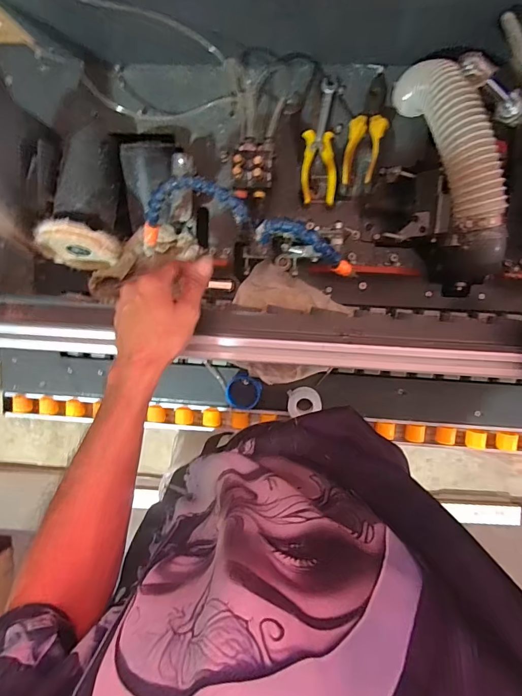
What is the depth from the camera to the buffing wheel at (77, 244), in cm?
53.1
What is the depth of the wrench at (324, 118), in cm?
54.5
